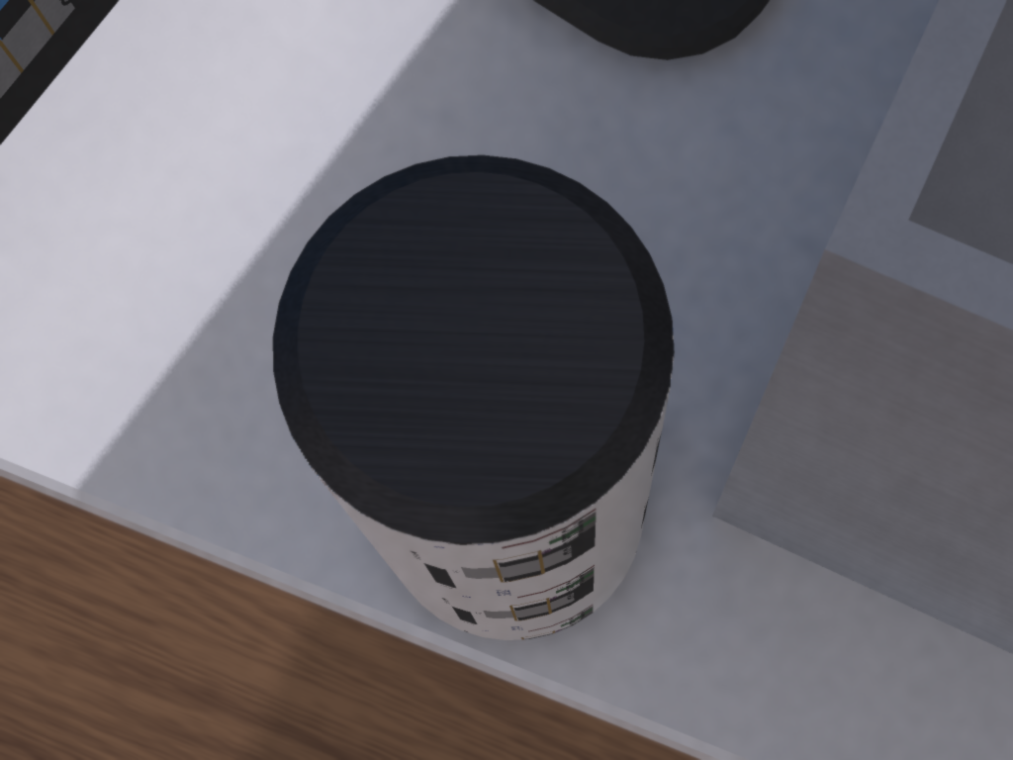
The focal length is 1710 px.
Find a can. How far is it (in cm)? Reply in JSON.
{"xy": [482, 386], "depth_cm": 21.9}
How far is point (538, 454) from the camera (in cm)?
21.7
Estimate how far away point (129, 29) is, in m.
0.381
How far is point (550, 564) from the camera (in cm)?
24.9
